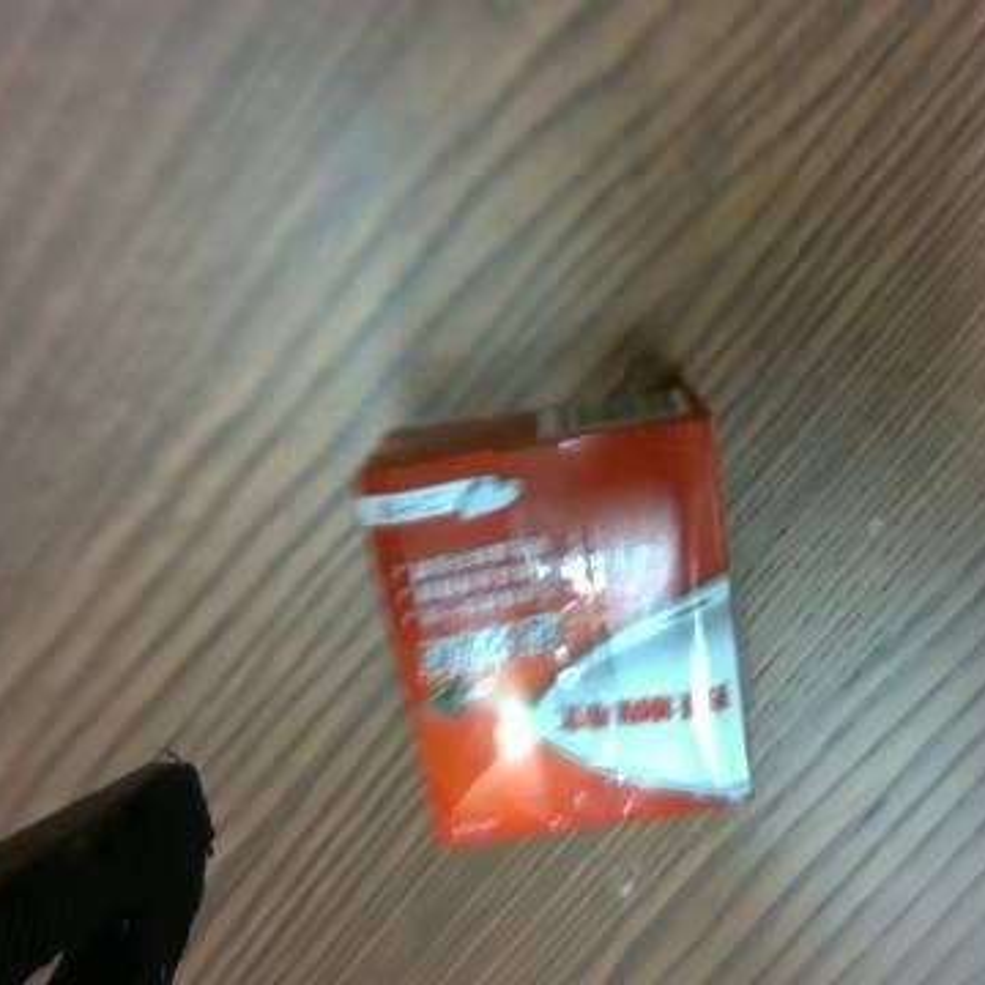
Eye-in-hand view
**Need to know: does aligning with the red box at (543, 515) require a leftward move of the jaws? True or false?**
true

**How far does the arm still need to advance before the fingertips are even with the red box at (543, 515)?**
3 in in the pointing direction.

